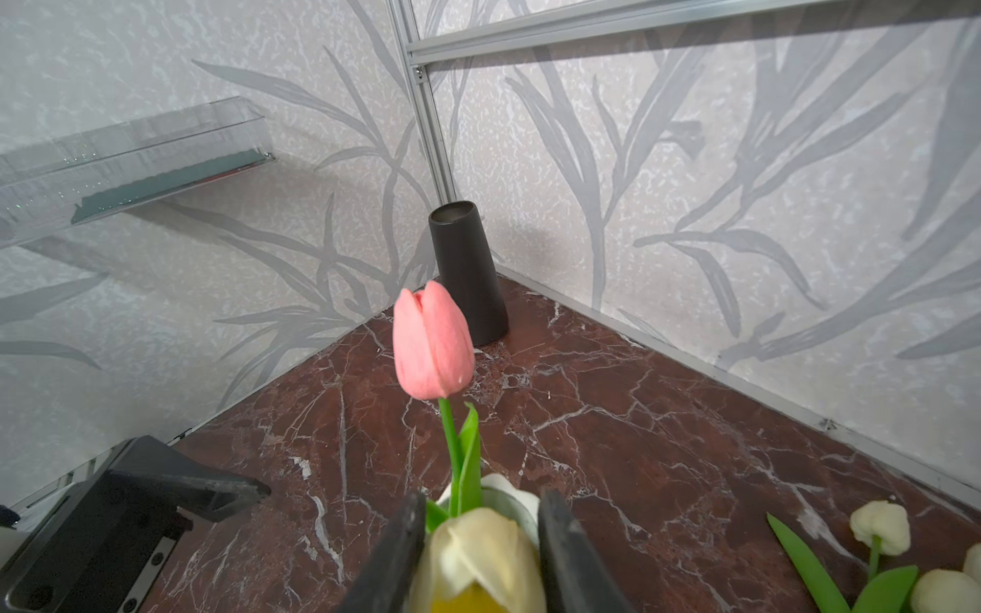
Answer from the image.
If pixels are streamed from the bottom row upward, does the pink tulip at pixel <430, 335> arrive before the cream tulip at pixel <468, 588>?
no
Reading the picture as a north-up map, is the black cylinder at pixel <468, 275> further south than the cream tulip at pixel <468, 588>?
no
Relative to the cream tulip at pixel <468, 588>, does the black cylinder at pixel <468, 275> belong to the background or the foreground of the shot?
the background
